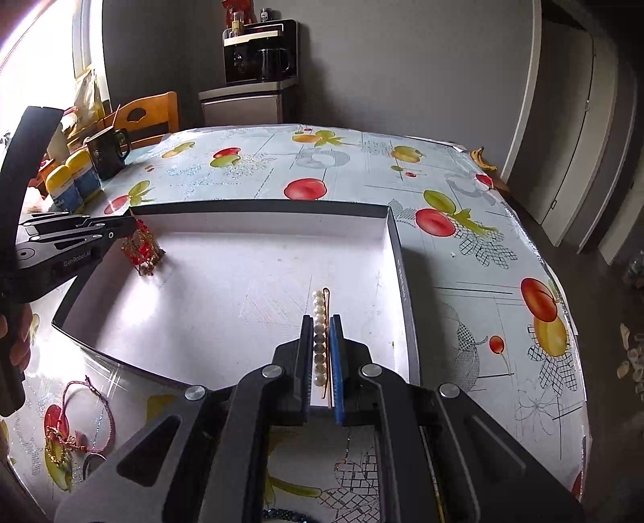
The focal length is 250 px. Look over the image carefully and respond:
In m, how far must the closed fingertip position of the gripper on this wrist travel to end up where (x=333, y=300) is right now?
0.063

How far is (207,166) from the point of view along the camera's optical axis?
0.373 meters

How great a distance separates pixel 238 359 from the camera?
0.157m

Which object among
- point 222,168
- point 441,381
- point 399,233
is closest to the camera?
point 441,381

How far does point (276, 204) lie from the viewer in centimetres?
22.1

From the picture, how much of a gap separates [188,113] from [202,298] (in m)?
1.562

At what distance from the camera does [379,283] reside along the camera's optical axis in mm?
203

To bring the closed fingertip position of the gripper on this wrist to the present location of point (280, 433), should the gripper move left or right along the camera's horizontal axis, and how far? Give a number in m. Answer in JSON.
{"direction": "left", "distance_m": 0.025}

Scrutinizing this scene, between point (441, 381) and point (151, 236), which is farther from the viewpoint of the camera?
point (151, 236)

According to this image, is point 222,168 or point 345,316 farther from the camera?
point 222,168

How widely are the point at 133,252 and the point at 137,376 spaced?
0.119m

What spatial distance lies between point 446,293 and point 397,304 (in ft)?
0.208

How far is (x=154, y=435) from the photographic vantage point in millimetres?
45

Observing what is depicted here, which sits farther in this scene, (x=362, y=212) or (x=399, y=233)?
(x=399, y=233)

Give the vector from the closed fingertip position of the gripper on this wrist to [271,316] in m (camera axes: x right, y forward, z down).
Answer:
(-0.037, 0.052, 0.003)

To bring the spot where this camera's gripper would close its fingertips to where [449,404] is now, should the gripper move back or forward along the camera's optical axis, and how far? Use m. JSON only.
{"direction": "back", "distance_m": 0.071}

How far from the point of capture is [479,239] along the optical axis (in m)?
0.249

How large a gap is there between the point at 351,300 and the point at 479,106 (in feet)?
4.708

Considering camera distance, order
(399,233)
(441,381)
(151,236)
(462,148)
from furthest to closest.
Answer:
(462,148)
(399,233)
(151,236)
(441,381)

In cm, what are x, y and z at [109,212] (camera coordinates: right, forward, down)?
(-35.2, 29.8, -8.6)

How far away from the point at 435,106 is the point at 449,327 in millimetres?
1328

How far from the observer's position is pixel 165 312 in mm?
178

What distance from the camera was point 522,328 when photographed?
0.166m

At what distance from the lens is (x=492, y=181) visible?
35.7cm

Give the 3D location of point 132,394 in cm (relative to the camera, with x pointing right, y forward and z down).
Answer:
(-14.2, 12.9, 9.9)

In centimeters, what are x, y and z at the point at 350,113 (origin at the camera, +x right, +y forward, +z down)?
(17.0, 115.0, -81.1)

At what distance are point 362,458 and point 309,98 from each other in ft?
4.681
